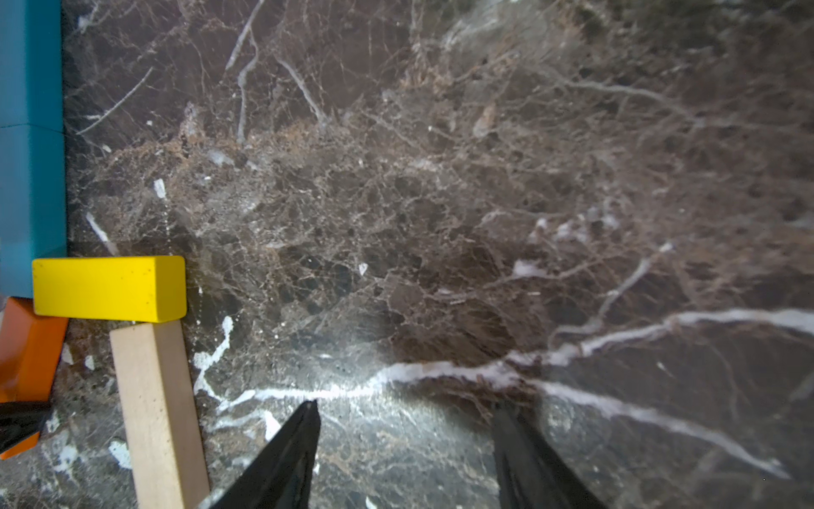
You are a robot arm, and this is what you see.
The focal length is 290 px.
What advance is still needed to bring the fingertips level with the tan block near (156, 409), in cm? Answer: 2.9
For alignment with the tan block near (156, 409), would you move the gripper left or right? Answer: left
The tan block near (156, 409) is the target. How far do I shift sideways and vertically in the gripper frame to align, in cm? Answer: 12.2 to the left, 3.7 down
